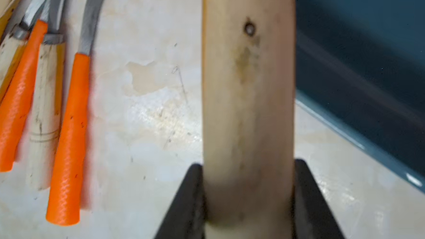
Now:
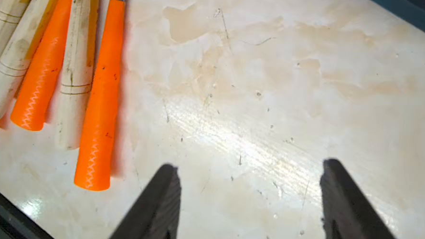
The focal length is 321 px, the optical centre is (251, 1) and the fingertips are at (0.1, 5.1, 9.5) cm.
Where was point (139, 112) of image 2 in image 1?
[105, 154]
